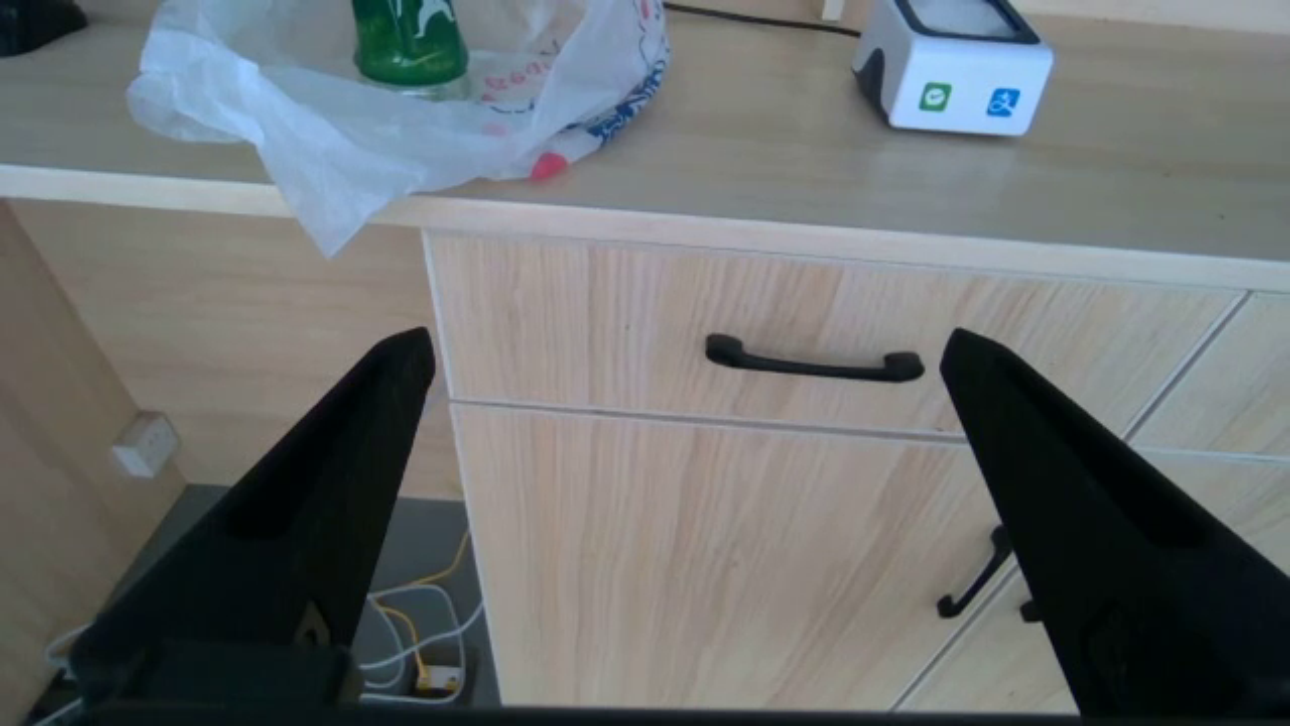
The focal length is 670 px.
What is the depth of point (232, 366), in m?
1.04
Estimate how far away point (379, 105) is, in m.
0.30
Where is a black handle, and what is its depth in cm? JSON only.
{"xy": [901, 366], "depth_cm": 38.6}
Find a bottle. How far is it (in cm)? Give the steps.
Location: (410, 57)
Opposite edges: (357, 50), (466, 50)
Apparent size = 466 - 357 = 109 px
Real size ~ 6.2 cm
Depth = focal length * real size / apparent size = 670 * 6.2 / 109 = 38.1 cm
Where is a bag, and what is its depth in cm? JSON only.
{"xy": [248, 73], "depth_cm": 26.1}
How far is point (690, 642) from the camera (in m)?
0.64
